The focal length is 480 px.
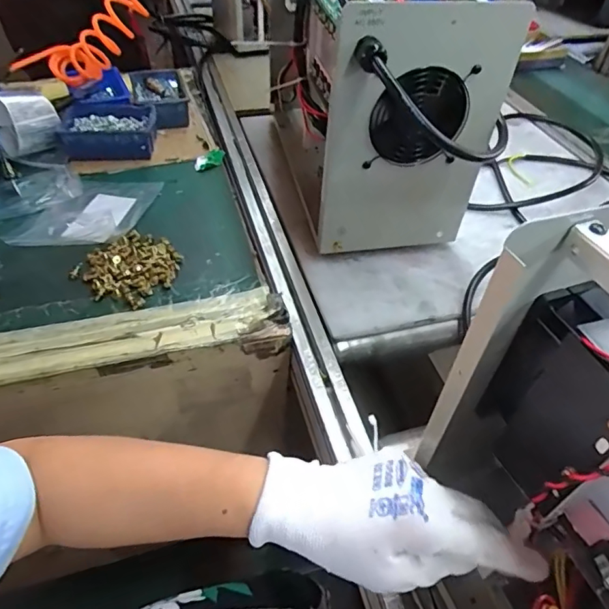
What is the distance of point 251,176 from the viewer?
86.6cm

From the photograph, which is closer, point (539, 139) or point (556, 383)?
point (556, 383)

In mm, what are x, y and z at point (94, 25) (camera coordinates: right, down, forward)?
(-362, -483, 836)

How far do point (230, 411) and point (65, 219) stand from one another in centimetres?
34.4

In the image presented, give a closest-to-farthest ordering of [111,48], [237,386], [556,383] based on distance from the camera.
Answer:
[556,383] < [237,386] < [111,48]

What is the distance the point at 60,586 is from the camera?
2.837 feet

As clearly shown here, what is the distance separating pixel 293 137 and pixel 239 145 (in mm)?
108

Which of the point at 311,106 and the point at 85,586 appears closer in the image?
the point at 311,106

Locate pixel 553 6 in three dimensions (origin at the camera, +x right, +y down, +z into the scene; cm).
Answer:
(92.2, -110.3, 178.8)

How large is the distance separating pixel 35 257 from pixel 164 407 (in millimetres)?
262

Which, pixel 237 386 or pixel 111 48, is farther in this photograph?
pixel 111 48

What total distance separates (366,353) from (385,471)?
298 millimetres

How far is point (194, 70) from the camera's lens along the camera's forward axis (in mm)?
1088

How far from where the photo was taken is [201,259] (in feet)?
2.087

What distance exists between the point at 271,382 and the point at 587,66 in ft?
4.107

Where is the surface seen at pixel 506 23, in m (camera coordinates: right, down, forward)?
(0.202, -0.281, 0.482)

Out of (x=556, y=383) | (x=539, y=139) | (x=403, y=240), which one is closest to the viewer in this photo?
(x=556, y=383)

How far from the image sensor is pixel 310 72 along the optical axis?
762mm

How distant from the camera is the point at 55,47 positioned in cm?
89.8

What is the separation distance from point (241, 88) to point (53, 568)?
1167 millimetres

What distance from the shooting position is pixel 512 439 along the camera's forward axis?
336 millimetres

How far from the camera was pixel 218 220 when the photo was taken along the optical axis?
0.697 m

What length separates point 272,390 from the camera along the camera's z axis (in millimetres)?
635
